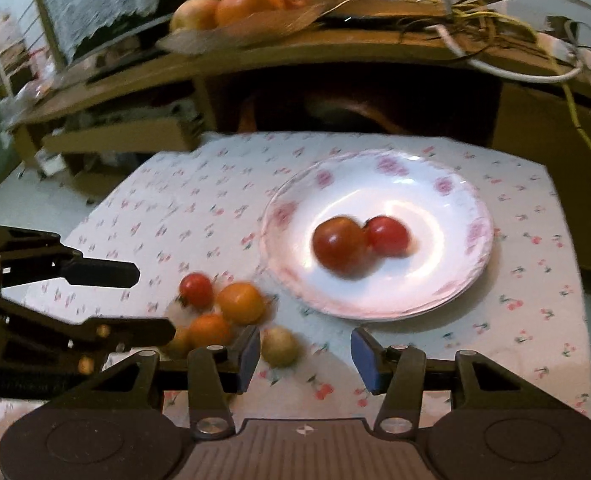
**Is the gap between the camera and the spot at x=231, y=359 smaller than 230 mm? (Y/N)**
Y.

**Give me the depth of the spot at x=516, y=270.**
205 mm.

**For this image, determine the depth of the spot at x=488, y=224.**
200 mm.

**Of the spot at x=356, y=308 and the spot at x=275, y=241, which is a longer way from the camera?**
The spot at x=275, y=241.

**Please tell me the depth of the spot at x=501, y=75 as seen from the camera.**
234 mm.

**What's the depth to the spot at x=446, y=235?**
232 mm.

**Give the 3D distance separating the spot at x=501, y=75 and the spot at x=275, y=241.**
281 mm.

